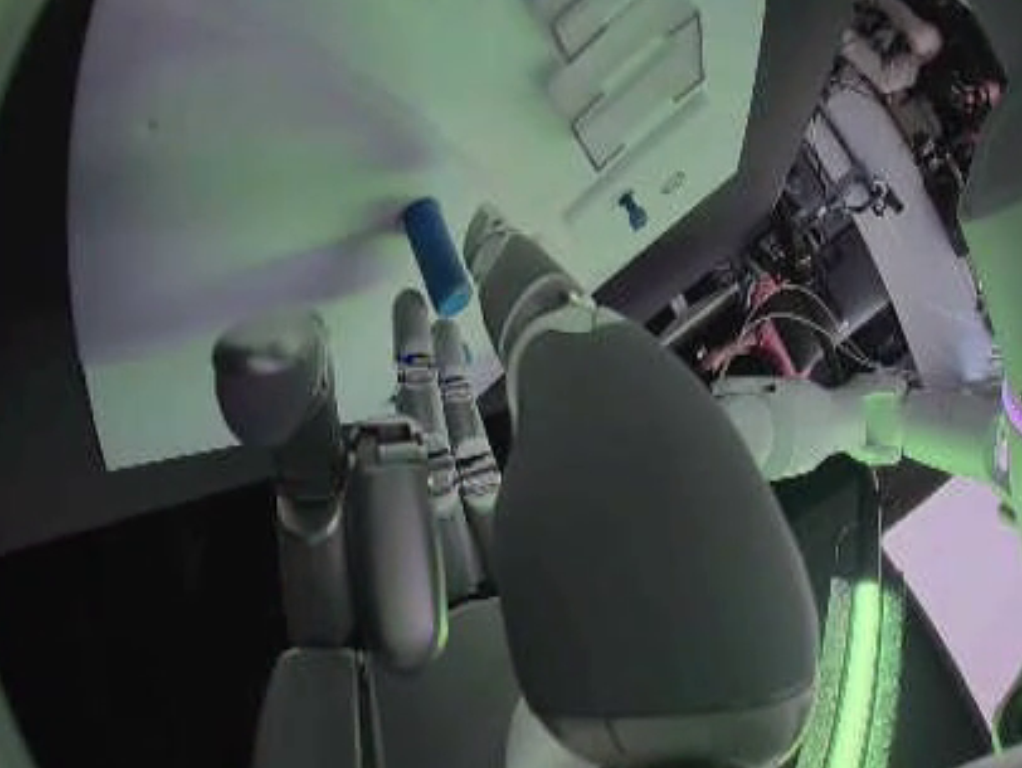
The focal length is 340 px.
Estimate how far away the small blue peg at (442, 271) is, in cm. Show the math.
Actual size: about 4.5 cm
Edges: (416, 200), (458, 313)
Size in pixels = sqrt((458 - 416)^2 + (313 - 200)^2) = 121 px
Depth = focal length * actual size / size in pixels = 340 * 4.5 / 121 = 12.6 cm
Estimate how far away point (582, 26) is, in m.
0.09
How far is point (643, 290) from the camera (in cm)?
47.1
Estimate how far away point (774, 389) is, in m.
0.36
